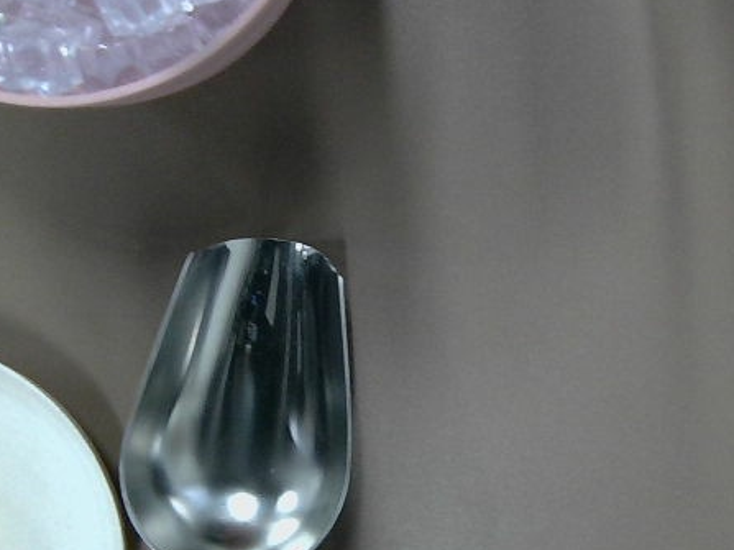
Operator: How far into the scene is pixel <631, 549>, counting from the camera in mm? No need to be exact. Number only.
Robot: 343
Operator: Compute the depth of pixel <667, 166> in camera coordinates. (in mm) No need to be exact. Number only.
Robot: 341
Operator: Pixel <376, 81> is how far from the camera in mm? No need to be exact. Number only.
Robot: 353
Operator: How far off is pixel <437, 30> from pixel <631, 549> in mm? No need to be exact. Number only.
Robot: 255
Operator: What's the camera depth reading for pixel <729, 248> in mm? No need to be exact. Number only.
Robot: 338
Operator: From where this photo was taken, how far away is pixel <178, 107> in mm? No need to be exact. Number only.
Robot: 362
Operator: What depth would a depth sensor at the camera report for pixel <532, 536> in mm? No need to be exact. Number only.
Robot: 347
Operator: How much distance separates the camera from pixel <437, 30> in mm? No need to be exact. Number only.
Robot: 350
